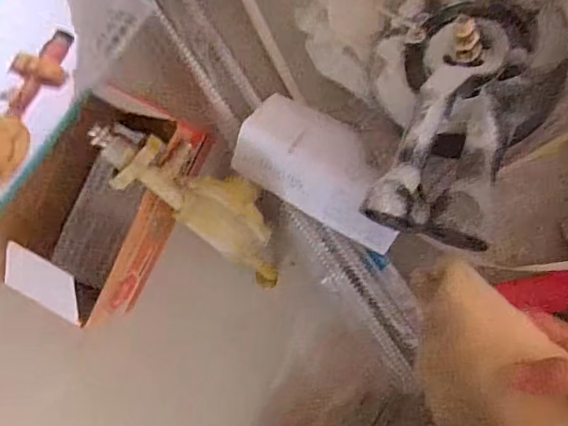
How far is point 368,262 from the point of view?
1.336ft

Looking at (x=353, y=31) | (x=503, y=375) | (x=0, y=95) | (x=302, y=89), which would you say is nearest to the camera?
(x=0, y=95)

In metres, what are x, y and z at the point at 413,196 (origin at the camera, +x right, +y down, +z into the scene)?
(0.075, -0.009, 0.281)

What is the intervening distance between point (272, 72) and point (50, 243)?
0.783 ft

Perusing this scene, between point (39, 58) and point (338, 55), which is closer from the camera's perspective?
point (39, 58)

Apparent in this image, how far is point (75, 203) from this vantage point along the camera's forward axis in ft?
1.50

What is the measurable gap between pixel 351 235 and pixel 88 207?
23.1 centimetres

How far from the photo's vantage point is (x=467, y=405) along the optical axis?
262 mm

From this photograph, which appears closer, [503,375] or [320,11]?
[503,375]

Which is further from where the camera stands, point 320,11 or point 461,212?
point 320,11

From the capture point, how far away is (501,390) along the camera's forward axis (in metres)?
0.24

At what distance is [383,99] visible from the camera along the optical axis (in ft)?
1.20

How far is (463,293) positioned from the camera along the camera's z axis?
0.26 metres

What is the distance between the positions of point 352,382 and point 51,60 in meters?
0.34

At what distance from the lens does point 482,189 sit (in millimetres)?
418

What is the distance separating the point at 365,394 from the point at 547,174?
24.2cm

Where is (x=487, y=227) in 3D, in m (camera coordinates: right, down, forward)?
(0.178, 0.013, 0.417)

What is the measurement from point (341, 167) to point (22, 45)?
0.790ft

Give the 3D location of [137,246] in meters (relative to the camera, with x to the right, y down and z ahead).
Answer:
(-0.117, 0.029, 0.430)

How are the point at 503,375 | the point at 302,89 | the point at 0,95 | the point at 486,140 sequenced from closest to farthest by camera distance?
1. the point at 0,95
2. the point at 503,375
3. the point at 486,140
4. the point at 302,89

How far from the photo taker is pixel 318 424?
1.437 feet

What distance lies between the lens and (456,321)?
0.26 meters

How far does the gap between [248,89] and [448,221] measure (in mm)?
222
